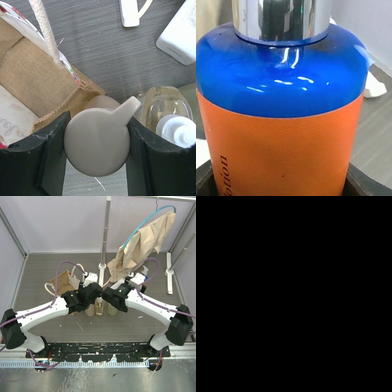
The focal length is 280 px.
The camera sees the surface at <265, 5> at a depth of 2.9 in.
Measured in 3D, the distance from the surface at <235, 192> to the surface at <266, 120> is 1.4 in.
Comparing the surface at <380, 87> and the surface at <239, 96>, the more distant object is the surface at <380, 87>.
The distance between the lens and the blue-and-orange lotion bottle at <272, 154> is 3.1 in.
